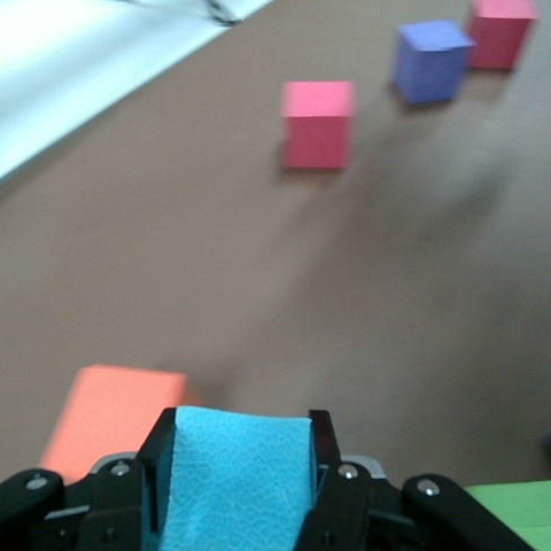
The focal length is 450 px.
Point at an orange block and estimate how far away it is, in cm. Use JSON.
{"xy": [115, 404], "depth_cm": 25.3}
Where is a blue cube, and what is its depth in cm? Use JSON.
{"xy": [434, 48], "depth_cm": 45.9}
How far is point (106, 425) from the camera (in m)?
0.246
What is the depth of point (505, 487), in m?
0.218
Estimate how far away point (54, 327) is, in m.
0.357
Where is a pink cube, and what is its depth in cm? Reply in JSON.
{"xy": [317, 108], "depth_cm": 41.1}
